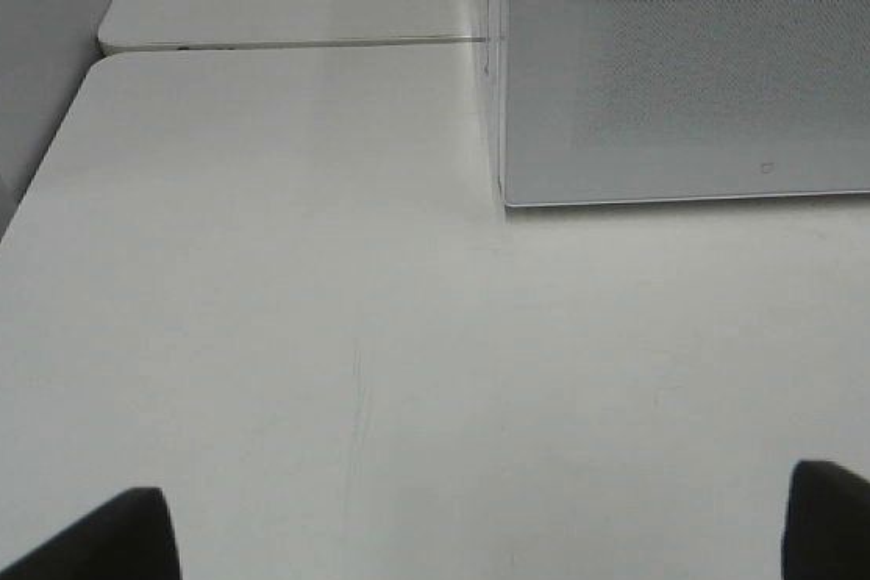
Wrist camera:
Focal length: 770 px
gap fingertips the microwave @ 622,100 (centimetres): 40.2
